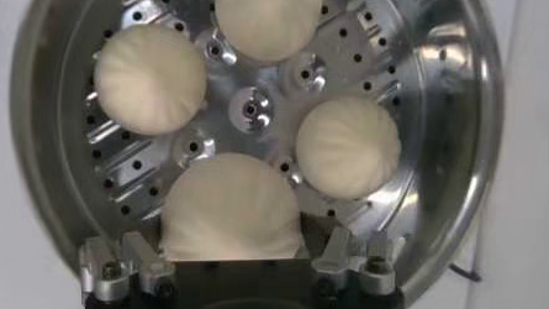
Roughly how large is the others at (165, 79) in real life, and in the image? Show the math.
True size ≈ 7.3 cm
Edge pixels: (94, 79), (205, 79)
Size in the image = 205 - 94 = 111 px
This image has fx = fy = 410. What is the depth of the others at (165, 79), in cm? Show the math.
Distance from the camera = focal length * true size / size in the image = 410 * 7.3 / 111 = 27.0 cm
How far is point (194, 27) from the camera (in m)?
0.306
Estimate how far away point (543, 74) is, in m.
0.495
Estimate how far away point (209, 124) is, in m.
0.306
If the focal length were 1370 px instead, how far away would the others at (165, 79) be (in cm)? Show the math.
Distance from the camera = focal length * true size / size in the image = 1370 * 7.3 / 111 = 90.1 cm
